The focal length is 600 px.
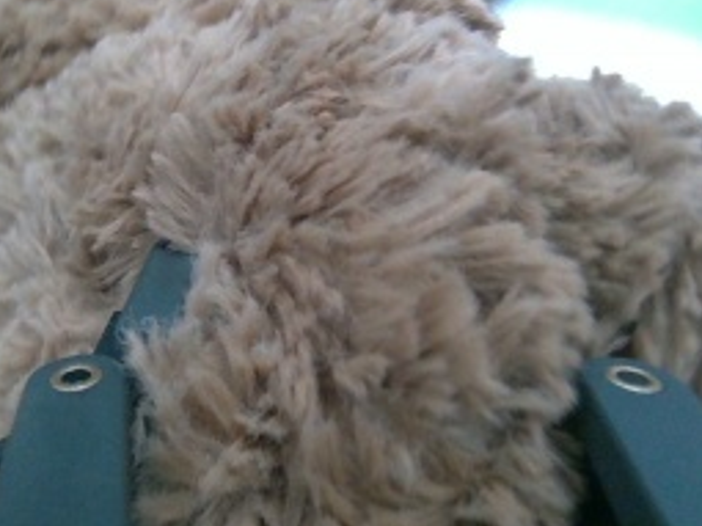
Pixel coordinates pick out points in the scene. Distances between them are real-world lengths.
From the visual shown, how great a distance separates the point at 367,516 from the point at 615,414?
2.9 cm

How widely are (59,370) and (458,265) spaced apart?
5.1cm

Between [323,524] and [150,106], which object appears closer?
[323,524]

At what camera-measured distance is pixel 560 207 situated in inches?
3.39

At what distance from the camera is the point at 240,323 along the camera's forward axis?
0.07 m

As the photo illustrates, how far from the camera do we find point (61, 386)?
0.216 feet

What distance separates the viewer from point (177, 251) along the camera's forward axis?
8.7cm

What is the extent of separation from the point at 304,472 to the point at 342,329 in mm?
18

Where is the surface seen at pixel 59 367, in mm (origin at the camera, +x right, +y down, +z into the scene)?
(-35, 13, 68)

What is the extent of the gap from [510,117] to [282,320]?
4.3 cm

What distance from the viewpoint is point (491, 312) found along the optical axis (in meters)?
0.08

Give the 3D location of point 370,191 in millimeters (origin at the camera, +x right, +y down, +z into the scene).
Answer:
(2, -10, 81)

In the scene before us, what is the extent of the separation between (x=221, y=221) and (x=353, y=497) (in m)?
0.04

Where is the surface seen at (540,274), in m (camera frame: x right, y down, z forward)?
(0.023, 0.001, 0.080)

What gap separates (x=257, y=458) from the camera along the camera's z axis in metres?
0.07

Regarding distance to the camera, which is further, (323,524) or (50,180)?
(50,180)

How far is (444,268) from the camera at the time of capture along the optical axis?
0.08 metres

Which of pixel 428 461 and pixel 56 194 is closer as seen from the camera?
pixel 428 461

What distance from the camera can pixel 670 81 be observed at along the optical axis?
0.40 m

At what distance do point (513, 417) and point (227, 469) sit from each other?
3.5 centimetres

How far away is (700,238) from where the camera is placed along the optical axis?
0.290ft
